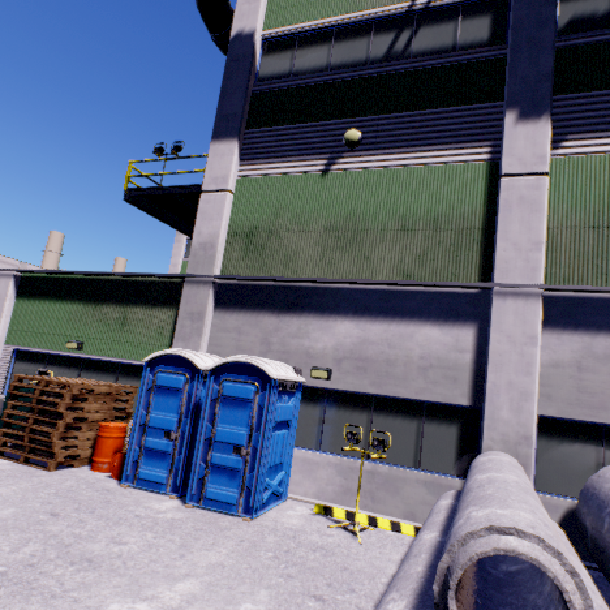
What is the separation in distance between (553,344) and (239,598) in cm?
705

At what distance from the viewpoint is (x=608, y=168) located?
8.24 meters

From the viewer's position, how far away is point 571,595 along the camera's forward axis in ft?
8.29

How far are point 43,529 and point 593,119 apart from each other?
12.6m

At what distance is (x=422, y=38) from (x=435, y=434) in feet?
32.7

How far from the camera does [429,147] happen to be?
10001mm

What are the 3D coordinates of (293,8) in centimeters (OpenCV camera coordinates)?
(-25, -874, 1280)

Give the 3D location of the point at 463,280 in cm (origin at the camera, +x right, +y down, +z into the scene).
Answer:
(353, -52, 895)

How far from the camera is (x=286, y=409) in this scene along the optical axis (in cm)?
870

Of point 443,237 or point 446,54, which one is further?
point 446,54

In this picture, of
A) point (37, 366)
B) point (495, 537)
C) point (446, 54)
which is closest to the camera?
point (495, 537)

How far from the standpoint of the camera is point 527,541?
2780 millimetres

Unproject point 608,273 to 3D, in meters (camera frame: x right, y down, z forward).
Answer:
(6.05, -0.63, 7.81)

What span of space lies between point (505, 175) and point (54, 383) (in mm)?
11516

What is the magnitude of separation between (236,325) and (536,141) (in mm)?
8263

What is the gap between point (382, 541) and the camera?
7169 millimetres

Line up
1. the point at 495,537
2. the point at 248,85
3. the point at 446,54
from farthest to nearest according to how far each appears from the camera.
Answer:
the point at 248,85 → the point at 446,54 → the point at 495,537

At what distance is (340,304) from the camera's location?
32.9ft

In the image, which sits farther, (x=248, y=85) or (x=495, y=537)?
(x=248, y=85)

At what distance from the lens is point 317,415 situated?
32.1 feet

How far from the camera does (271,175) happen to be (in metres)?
11.8

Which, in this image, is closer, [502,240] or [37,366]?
[502,240]

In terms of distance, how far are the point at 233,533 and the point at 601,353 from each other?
7505 millimetres
